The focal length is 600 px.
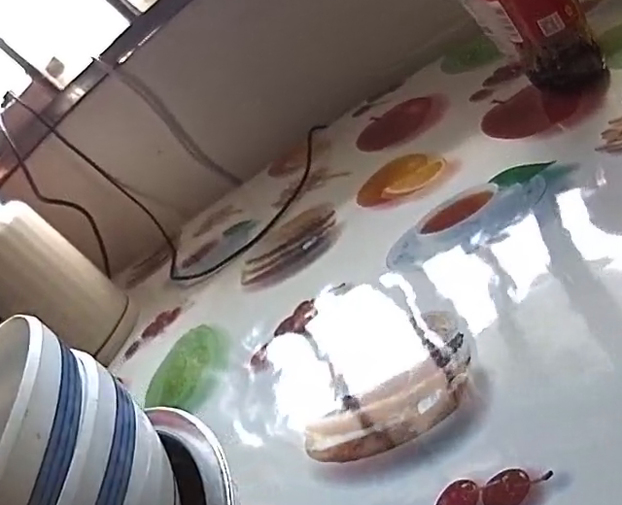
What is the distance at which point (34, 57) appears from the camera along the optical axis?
25.92 inches

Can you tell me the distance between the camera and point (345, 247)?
421mm

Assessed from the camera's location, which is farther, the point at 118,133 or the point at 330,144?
the point at 118,133

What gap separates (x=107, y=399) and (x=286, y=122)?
0.58m

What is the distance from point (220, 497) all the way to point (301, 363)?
0.728 feet

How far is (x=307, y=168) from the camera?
573 millimetres

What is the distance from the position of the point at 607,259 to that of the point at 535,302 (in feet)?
0.14

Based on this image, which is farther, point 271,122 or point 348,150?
point 271,122

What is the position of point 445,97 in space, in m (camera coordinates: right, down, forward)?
(0.122, -0.143, 0.520)

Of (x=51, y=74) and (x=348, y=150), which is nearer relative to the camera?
(x=348, y=150)

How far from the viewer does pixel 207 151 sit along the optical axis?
2.296 ft

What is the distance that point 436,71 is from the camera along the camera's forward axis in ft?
1.93

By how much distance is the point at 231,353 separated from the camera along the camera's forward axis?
1.335 feet

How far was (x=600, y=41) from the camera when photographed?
42.8cm

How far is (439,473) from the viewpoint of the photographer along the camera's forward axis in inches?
8.93

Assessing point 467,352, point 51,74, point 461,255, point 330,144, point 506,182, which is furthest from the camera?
point 51,74

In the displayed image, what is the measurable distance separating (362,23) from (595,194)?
0.39 m

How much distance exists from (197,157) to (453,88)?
31.8 cm

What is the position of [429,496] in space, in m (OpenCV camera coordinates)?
(0.050, 0.094, 0.221)

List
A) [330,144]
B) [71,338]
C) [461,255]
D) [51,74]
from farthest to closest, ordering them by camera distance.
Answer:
[51,74], [330,144], [71,338], [461,255]

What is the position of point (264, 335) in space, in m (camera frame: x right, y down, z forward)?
(-0.031, 0.056, 0.398)

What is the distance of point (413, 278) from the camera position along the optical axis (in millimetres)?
344

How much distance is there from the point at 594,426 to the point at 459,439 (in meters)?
0.06
